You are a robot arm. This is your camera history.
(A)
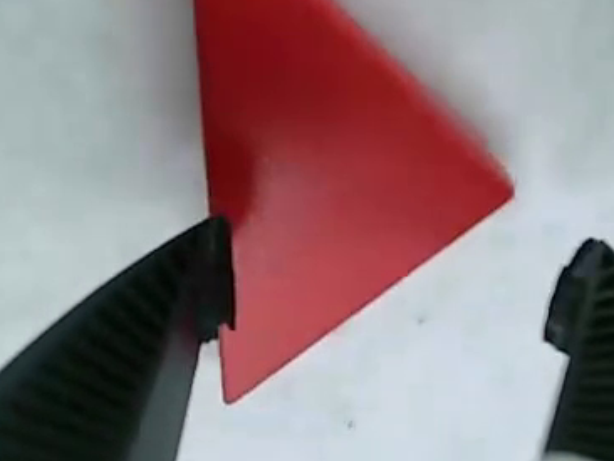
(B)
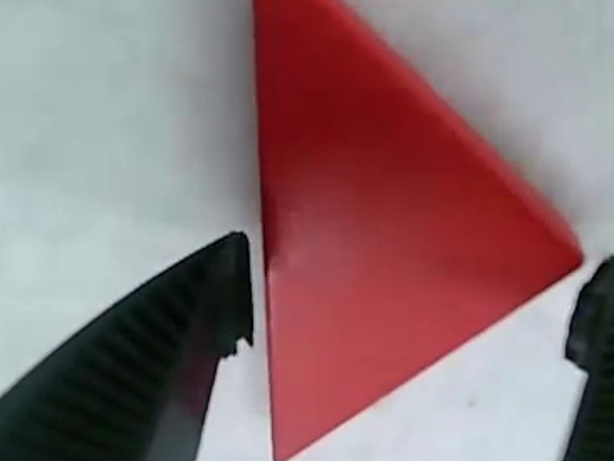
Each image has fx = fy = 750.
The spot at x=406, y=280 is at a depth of 12.5 centimetres.
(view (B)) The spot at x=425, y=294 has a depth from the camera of 12.6 centimetres.
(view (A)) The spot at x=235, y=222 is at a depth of 13.0 centimetres.
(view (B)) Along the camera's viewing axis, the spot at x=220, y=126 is 11.9 centimetres out.
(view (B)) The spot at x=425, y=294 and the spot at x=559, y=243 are 2.3 centimetres apart.
